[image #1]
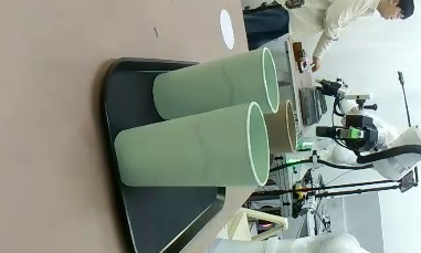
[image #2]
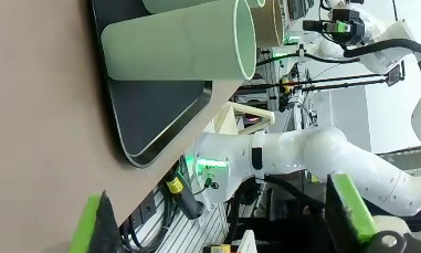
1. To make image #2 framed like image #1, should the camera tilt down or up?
up
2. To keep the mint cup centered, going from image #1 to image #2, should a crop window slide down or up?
up
